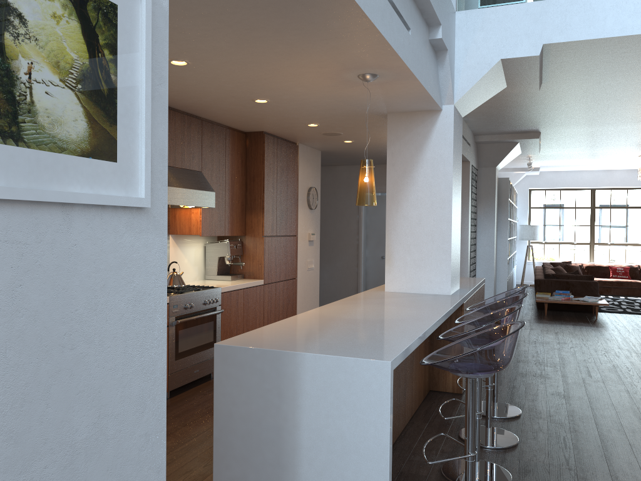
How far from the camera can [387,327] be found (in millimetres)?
3279

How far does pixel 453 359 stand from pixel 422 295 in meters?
2.46

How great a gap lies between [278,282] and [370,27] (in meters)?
4.03

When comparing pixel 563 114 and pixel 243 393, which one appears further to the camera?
pixel 563 114

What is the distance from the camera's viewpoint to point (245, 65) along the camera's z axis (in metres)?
3.64

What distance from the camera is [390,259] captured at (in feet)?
16.8

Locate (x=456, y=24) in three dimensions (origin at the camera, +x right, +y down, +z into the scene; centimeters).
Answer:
(119, -189, 487)

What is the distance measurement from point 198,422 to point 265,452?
1.59m

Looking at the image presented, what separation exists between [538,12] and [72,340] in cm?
473

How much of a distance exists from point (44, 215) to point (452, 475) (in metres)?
2.93

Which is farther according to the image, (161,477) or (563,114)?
(563,114)

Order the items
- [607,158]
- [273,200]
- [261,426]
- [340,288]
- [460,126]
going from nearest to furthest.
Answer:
1. [261,426]
2. [460,126]
3. [273,200]
4. [340,288]
5. [607,158]

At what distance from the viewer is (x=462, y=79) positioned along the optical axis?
4.86 metres

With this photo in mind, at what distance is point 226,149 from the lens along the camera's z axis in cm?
579

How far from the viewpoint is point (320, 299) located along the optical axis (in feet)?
31.5

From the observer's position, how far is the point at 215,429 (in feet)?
9.07

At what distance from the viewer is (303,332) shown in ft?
10.1

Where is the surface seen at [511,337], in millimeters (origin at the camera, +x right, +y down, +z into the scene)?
(846, 428, 2456)

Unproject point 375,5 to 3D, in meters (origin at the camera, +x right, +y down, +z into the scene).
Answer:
(0.29, -1.22, 2.89)

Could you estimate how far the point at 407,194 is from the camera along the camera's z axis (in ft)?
16.6

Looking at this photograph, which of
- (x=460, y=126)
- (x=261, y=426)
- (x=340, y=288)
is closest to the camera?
(x=261, y=426)

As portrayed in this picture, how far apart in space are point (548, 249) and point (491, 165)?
20.4 ft

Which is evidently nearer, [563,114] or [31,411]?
[31,411]
